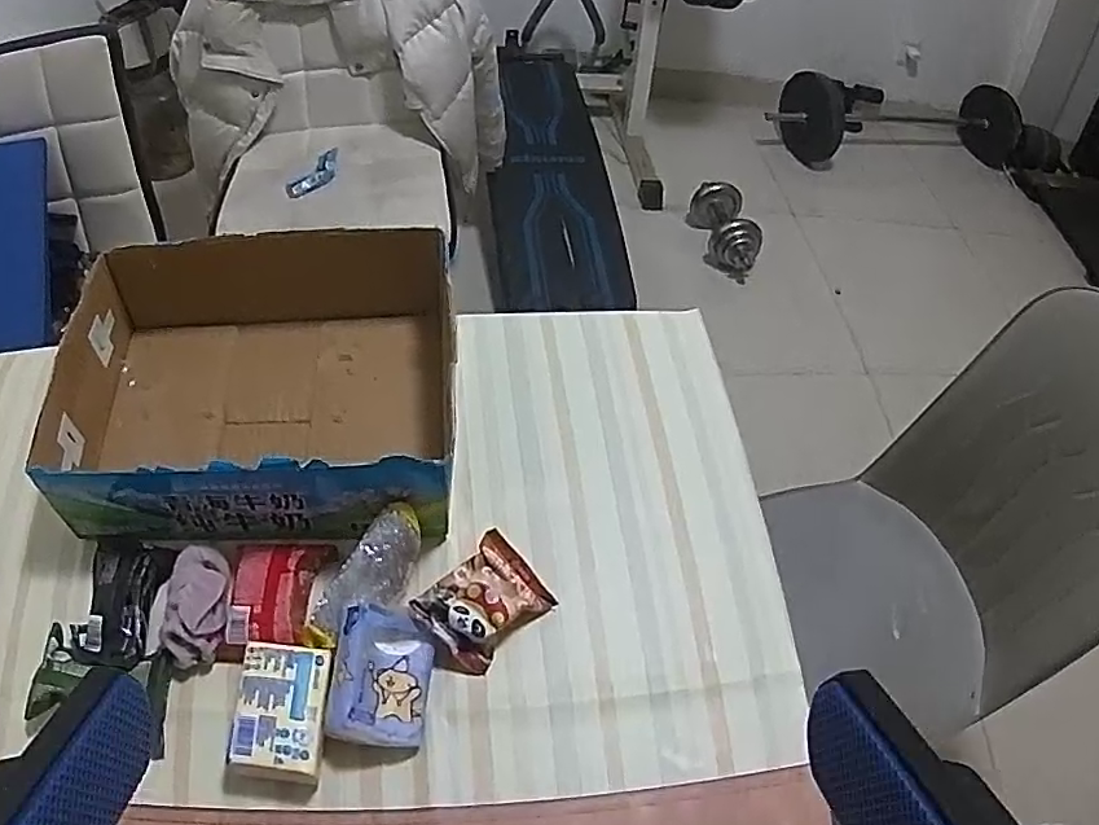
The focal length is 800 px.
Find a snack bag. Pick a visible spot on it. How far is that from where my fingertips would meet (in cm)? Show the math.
Where the fingertips would meet: pixel (481, 666), depth ≈ 12.9 cm
Snack bag: pixel (493, 593), depth ≈ 59.6 cm
Ahead = object depth − fingertip depth = 59.6 − 12.9 = 46.7 cm
Right of the fingertips ≈ 1.3 cm
Down from the fingertips ≈ 7.4 cm
Distance = √(ahead² + right² + down²) = √(46.7² + 1.3² + 7.4²) = 47.3 cm
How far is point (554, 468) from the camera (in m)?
0.704
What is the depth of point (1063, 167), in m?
2.316
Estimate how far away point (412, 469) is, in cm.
57.4
